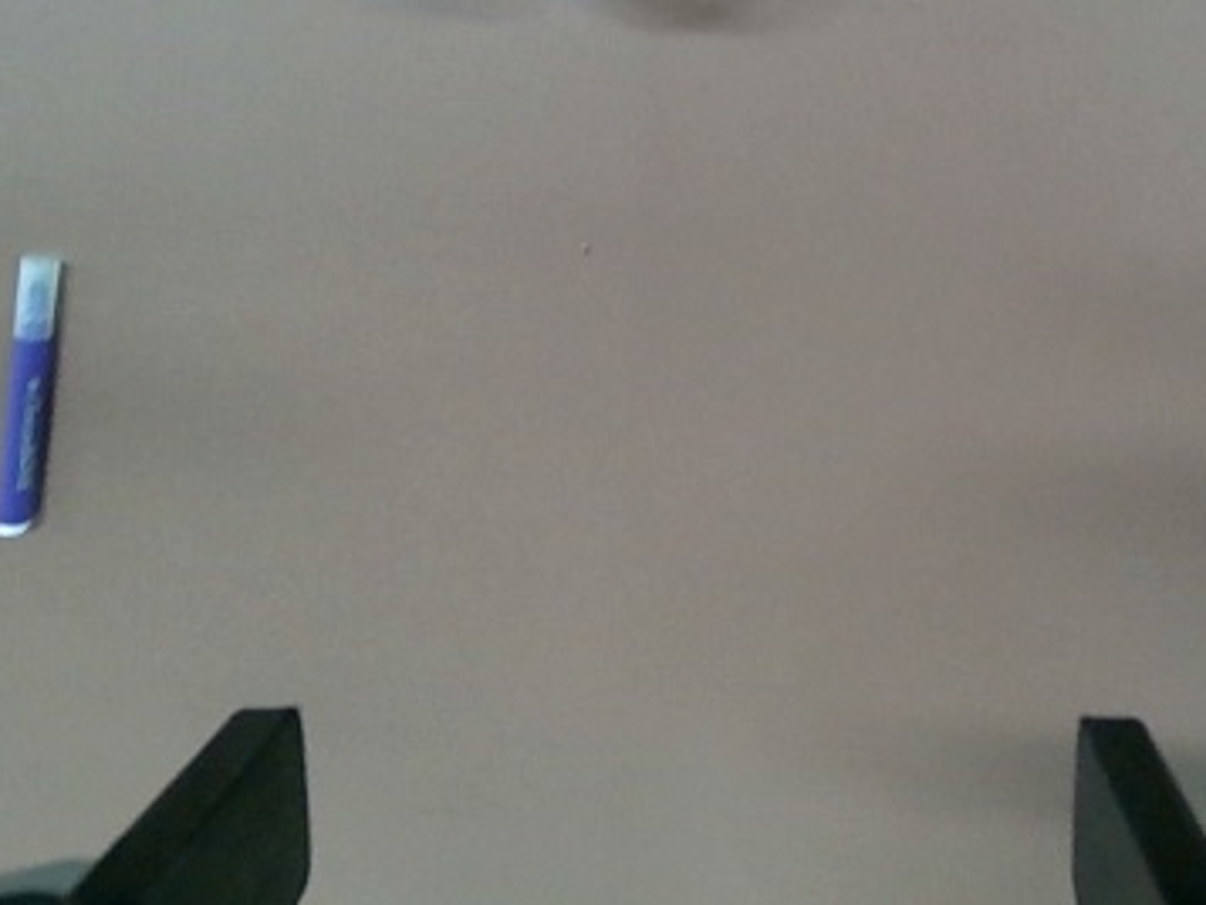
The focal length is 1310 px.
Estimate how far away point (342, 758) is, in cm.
61.9
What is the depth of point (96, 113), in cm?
55.8
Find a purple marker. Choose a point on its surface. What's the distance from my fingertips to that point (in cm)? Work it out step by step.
Where the fingertips would meet: at (706, 751), depth: about 16.4 cm
Purple marker: at (21, 471), depth: about 58.3 cm
Forward = object depth - fingertip depth = 58.3 - 16.4 = 41.9 cm
Right of the fingertips: about -33.5 cm
Down from the fingertips: about 2.8 cm
Total distance = sqrt(forward^2 + right^2 + down^2) = sqrt(41.9^2 + (-33.5)^2 + 2.8^2) = 53.7 cm
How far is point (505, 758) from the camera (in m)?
0.616
